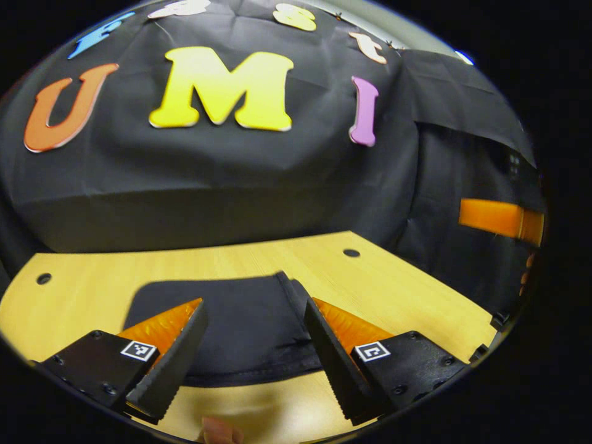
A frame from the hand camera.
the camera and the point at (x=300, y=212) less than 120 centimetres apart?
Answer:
Yes
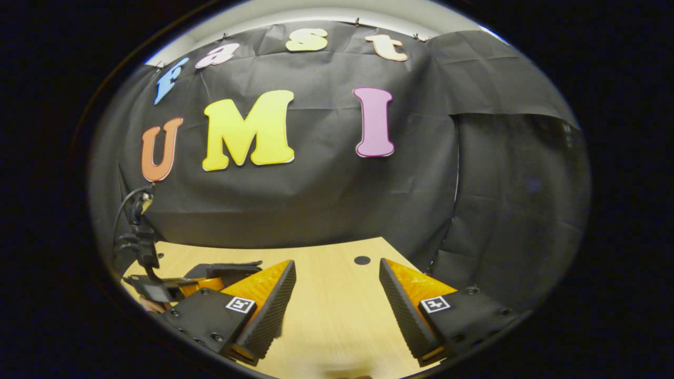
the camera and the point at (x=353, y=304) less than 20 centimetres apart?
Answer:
No
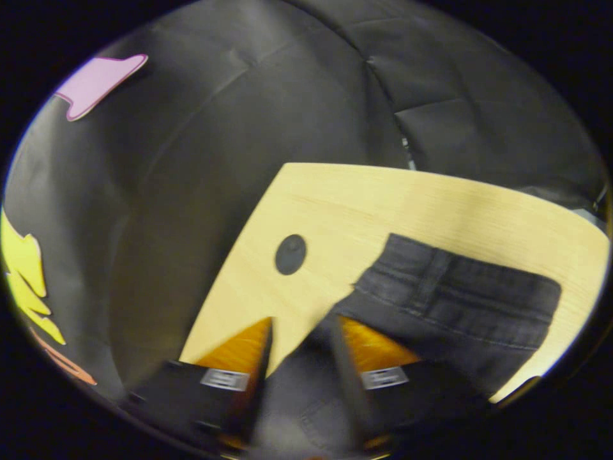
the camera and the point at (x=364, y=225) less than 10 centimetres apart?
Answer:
No
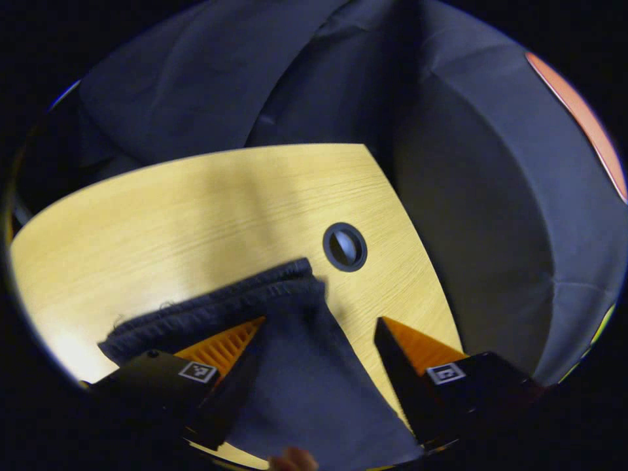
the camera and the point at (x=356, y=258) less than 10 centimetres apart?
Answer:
No
